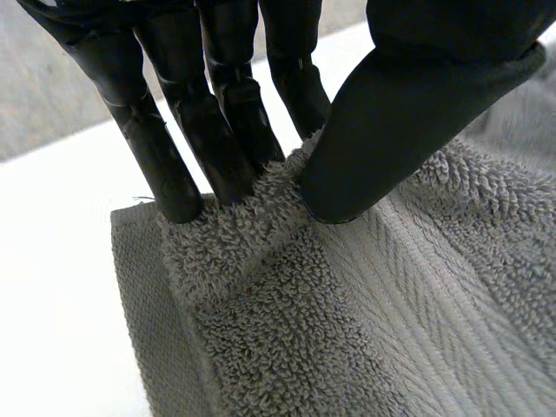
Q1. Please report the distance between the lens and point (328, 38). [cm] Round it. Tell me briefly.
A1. Approximately 70cm.

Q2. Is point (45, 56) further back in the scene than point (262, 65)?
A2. No

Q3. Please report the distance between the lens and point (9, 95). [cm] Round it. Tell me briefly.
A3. Looks like 50cm.

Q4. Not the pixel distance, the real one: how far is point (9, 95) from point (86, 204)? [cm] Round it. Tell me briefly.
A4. Straight line: 30cm.

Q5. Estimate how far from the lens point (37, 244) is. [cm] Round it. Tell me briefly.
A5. I'd estimate 31cm.

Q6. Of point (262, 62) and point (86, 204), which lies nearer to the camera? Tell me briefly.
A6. The closer one is point (86, 204).

